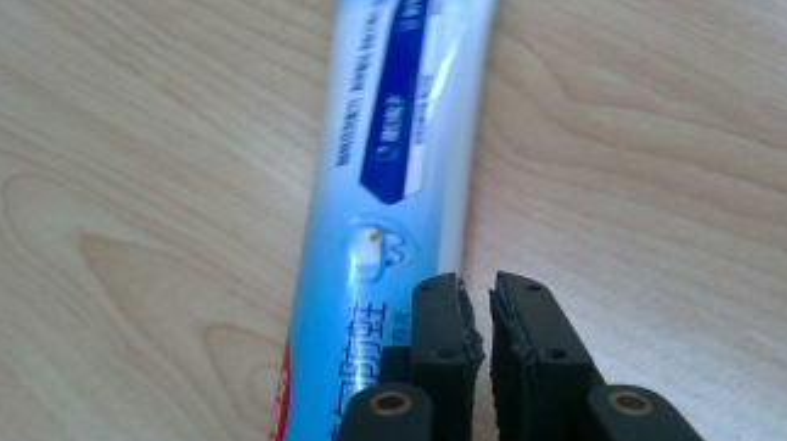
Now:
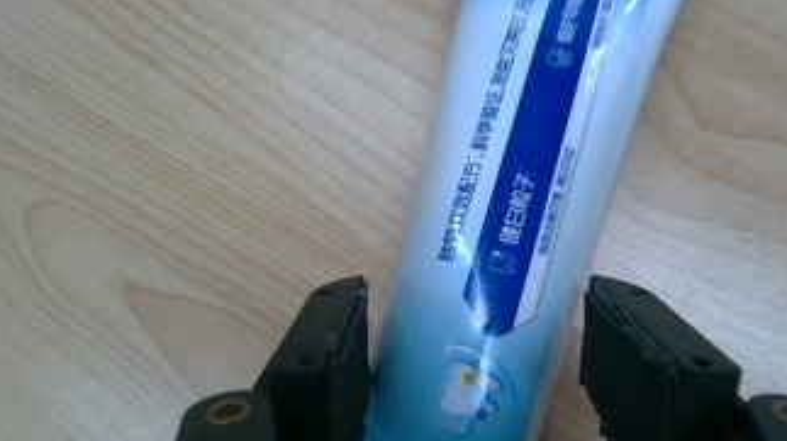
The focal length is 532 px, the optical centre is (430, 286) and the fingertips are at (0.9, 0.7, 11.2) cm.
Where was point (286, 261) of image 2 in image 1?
[225, 212]
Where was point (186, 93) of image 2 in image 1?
[157, 91]
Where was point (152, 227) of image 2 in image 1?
[113, 190]
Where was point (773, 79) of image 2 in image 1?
[626, 65]
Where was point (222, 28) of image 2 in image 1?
[193, 43]
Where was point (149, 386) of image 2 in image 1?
[89, 319]
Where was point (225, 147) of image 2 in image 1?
[184, 127]
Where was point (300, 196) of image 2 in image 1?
[242, 160]
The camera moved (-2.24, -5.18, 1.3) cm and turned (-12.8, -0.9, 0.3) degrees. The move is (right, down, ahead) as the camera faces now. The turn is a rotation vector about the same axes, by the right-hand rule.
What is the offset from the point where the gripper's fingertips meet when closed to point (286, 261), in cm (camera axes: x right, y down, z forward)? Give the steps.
Same point in image 1: (225, 212)
Lens distortion: small
With the camera's turn undone = (225, 212) rotated by (12.8, 0.9, -0.3) degrees = (222, 87)
Shift in y = 87 - 261 = -174 px
Pixels from centre = 87 - 286 = -199 px
Depth = (focal length · move down - pixels from centre · move ahead) / shift = (532 · (-5.18) - (-199) · 1.3) / (-174) = (-2755.76 - (-258.7)) / (-174) = -2497.06 / (-174) = 14.4 cm
Right of the camera = (x - centre x) · depth / focal length = (286 - 430) · 14.4 / 532 = -3.9 cm
Down from the camera = (y - centre y) · depth / focal length = (261 - 286) · 14.4 / 532 = -0.7 cm
From the fingertips = (right, down, depth) - fingertips = (-3.9, -0.7, 14.4) - (0.9, 0.7, 11.2) = (-4.8, -1.4, 3.2) cm
Would the fingertips close on that exact spot? no
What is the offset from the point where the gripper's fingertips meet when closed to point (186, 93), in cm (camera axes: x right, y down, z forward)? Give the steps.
Same point in image 1: (157, 91)
Lens distortion: small
With the camera's turn undone = (157, 91) rotated by (12.8, 0.9, -0.3) degrees = (135, -54)
Shift in y = -54 - 93 = -147 px
Pixels from centre = -54 - 286 = -340 px
Depth = (focal length · move down - pixels from centre · move ahead) / shift = (532 · (-5.18) - (-340) · 1.3) / (-147) = (-2755.76 - (-442)) / (-147) = -2313.76 / (-147) = 15.7 cm
Right of the camera = (x - centre x) · depth / focal length = (186 - 430) · 15.7 / 532 = -7.2 cm
Down from the camera = (y - centre y) · depth / focal length = (93 - 286) · 15.7 / 532 = -5.7 cm
From the fingertips = (right, down, depth) - fingertips = (-7.2, -5.7, 15.7) - (0.9, 0.7, 11.2) = (-8.1, -6.4, 4.5) cm
Would the fingertips close on that exact spot? no
